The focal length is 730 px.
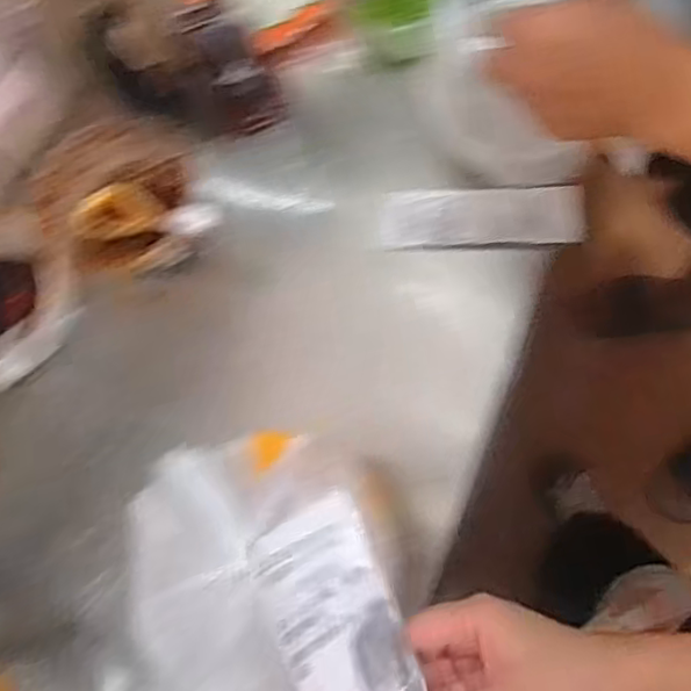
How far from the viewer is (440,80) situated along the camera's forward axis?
0.602 m

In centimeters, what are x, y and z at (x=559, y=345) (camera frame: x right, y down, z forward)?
(39.2, -0.3, 129.2)

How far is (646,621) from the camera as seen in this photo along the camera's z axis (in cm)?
69.3

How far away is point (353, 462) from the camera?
1.849 ft

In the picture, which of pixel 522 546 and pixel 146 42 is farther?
pixel 522 546

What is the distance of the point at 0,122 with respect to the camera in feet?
2.385

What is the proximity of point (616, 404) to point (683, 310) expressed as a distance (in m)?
0.212

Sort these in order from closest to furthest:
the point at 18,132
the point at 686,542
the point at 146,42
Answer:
1. the point at 146,42
2. the point at 18,132
3. the point at 686,542

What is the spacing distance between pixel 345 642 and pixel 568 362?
997 millimetres

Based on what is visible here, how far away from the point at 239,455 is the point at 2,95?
0.427 meters

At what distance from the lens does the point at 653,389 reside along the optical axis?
4.209 feet

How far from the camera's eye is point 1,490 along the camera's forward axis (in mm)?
689

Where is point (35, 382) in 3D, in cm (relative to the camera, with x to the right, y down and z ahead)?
(-24.5, 2.1, 67.4)

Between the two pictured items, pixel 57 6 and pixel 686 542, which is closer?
pixel 57 6

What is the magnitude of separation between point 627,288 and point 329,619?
105.0cm

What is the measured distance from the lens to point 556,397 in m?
1.293

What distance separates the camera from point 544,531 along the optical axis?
4.218 feet

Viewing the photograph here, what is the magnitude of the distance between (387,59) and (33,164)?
360 millimetres

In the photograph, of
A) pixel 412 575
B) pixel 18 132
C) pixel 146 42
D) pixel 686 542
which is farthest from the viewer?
pixel 686 542

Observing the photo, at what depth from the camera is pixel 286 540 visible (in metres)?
0.382

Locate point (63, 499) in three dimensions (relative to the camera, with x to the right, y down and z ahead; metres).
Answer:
(-0.227, 0.120, 0.706)

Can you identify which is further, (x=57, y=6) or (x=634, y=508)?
(x=634, y=508)

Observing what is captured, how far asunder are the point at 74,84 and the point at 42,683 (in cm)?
51.9
